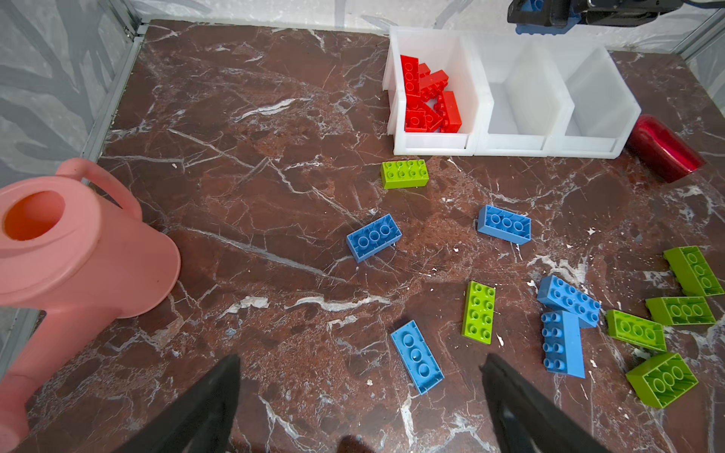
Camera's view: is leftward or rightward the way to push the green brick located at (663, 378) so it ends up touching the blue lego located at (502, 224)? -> leftward
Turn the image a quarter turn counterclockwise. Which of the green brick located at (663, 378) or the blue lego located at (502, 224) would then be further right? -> the green brick
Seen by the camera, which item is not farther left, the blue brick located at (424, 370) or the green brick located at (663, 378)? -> the green brick
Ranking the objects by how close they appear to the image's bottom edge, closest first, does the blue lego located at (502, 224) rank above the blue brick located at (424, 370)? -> no
